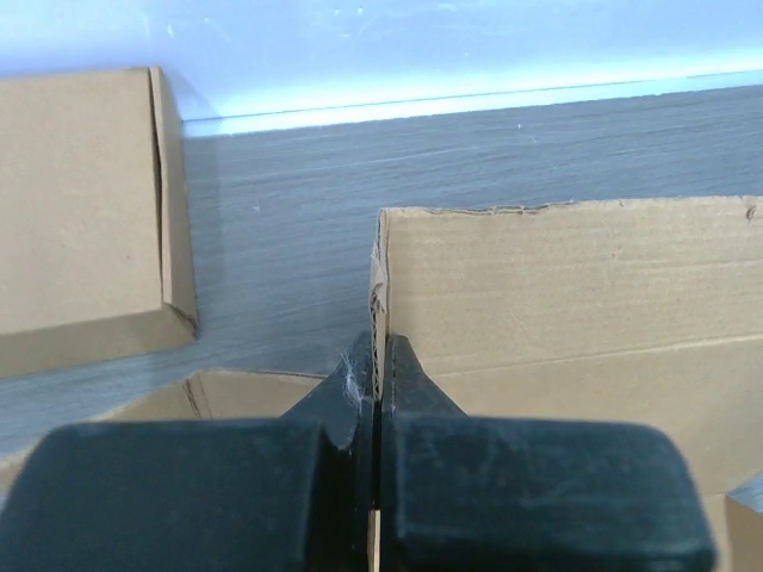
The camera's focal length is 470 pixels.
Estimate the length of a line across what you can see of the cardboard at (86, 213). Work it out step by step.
Physical size ~ 19.5 cm
Edge pixels: (75, 76), (99, 359)
Size in pixels = sqrt((99 - 75)**2 + (359 - 76)**2) = 284 px
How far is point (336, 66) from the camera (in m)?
0.37
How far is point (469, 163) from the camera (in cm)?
40.3
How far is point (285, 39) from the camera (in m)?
0.34
